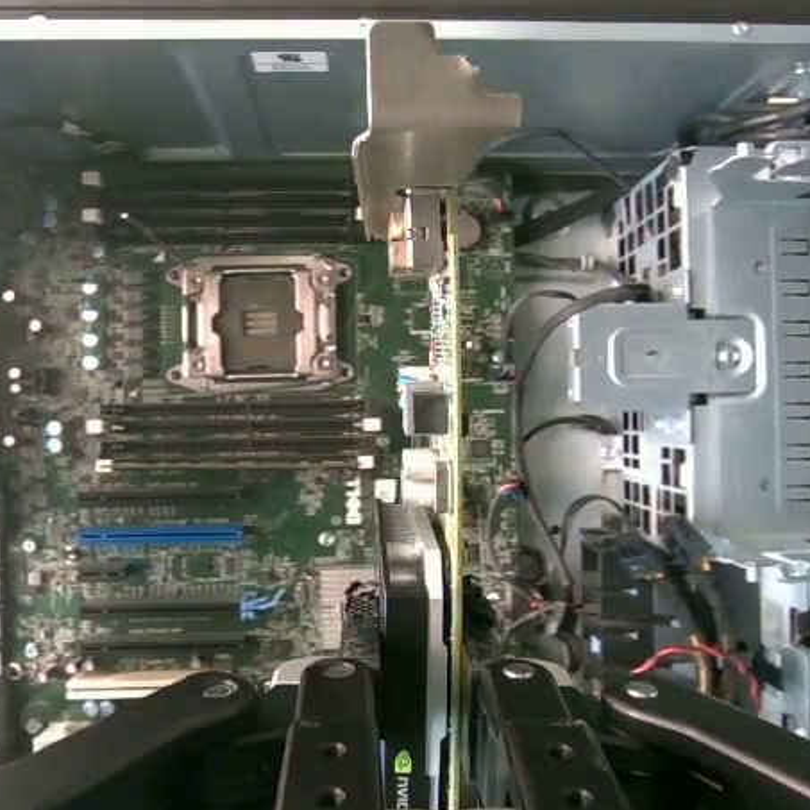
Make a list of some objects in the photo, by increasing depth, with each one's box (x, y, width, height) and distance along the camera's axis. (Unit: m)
- black cable: [692, 572, 45, 81]; 0.311 m
- black cable: [510, 286, 141, 311]; 0.332 m
- black cable: [485, 490, 30, 52]; 0.396 m
- black cable: [522, 413, 98, 29]; 0.405 m
- black cable: [513, 188, 107, 59]; 0.411 m
- black cable: [515, 252, 116, 32]; 0.411 m

